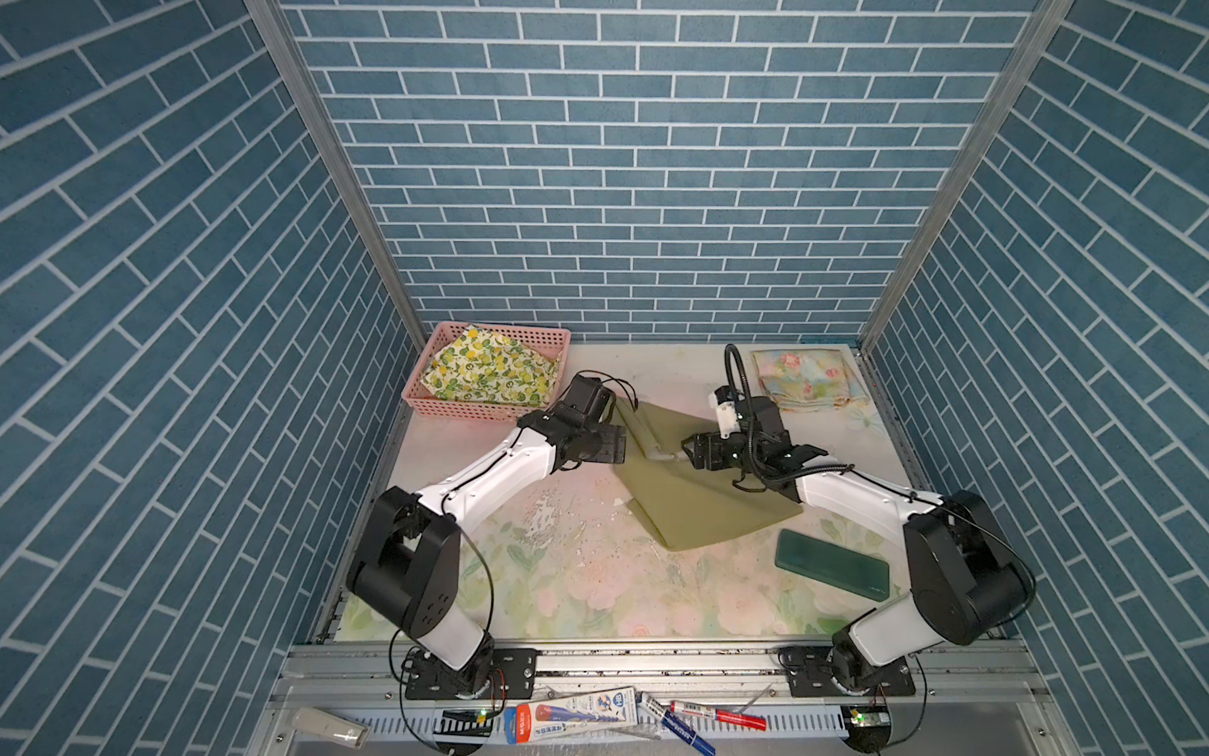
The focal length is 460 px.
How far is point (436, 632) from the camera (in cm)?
54.4
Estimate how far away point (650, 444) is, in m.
0.973
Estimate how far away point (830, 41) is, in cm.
75.9
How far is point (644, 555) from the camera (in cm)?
88.1
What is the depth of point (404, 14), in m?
0.731
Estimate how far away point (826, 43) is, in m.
0.760
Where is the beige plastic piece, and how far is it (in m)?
(319, 721), 0.680 m
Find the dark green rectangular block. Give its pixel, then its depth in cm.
(815, 559), 87.4 cm
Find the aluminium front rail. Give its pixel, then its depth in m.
(734, 701), 0.737 m
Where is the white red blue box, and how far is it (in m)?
(560, 715), 0.705 m
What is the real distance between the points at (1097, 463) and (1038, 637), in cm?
31.6
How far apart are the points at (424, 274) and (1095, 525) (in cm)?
132.4
